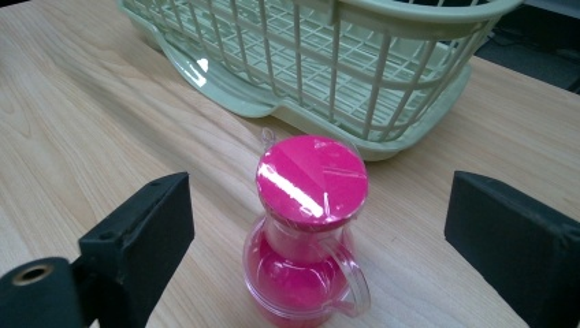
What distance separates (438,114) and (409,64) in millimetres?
107

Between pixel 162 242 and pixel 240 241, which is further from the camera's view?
pixel 240 241

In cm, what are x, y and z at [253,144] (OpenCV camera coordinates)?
(-3.4, -2.0, 28.5)

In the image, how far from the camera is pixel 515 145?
30.0 centimetres

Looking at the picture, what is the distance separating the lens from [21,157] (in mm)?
263

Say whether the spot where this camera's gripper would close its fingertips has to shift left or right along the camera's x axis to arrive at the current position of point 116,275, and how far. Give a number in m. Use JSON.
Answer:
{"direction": "left", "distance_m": 0.044}

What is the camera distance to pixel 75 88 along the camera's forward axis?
0.330 meters

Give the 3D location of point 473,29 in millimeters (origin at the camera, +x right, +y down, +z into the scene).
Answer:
(94, -69, 149)

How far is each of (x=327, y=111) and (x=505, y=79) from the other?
294mm

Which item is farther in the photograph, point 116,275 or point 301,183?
point 301,183

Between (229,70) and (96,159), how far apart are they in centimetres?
16.0

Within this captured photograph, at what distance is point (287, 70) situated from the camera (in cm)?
30.9

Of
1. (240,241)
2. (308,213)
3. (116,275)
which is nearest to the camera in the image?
(116,275)

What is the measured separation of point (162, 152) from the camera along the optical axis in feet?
0.900

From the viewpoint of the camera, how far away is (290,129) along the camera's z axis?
0.301 meters

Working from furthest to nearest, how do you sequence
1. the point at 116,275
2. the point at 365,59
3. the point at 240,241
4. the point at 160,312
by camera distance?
1. the point at 365,59
2. the point at 240,241
3. the point at 160,312
4. the point at 116,275

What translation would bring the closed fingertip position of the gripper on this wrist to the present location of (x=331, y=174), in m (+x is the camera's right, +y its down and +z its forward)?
(0.007, -0.005, 0.002)

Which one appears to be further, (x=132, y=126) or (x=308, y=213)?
(x=132, y=126)

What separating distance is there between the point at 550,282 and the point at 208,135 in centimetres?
26.9

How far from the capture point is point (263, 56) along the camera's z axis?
323mm

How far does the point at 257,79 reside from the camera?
0.939 feet

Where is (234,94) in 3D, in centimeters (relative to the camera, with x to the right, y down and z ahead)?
(-5.9, -7.6, 32.3)

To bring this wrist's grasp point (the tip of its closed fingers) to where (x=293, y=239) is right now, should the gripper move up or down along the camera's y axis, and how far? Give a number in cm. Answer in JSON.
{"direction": "down", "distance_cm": 2.2}

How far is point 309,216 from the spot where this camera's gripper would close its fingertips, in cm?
1.4

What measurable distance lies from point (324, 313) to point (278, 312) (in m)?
0.026

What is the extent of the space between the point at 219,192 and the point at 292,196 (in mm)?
154

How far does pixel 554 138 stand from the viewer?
309mm
